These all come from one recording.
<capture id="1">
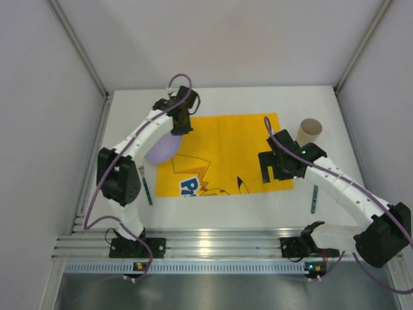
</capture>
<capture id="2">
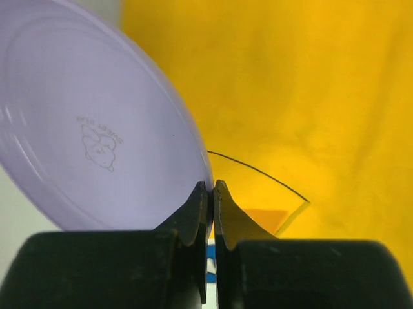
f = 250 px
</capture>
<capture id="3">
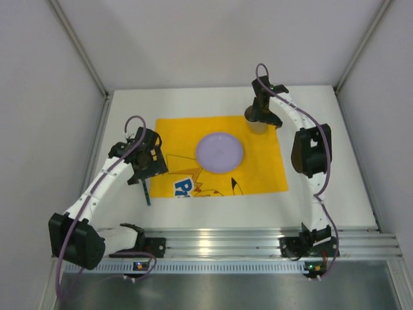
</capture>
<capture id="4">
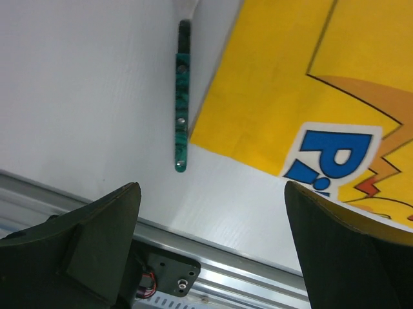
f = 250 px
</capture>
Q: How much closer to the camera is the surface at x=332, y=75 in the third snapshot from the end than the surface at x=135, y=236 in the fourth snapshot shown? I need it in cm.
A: 5.8 centimeters
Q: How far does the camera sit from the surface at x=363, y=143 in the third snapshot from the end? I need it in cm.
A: About 26.9 centimeters
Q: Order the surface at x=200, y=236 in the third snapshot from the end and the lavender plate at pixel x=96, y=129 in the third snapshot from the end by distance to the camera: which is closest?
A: The surface at x=200, y=236 in the third snapshot from the end
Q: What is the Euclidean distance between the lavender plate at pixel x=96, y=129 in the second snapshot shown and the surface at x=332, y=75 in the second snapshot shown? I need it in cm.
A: About 22.4 centimeters
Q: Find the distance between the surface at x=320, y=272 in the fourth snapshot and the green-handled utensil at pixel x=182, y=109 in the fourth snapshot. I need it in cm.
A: About 16.9 centimeters
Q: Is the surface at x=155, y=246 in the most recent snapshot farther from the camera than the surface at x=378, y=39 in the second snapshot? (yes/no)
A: Yes
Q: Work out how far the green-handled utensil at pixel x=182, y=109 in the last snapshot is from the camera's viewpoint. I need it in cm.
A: About 22.7 centimeters
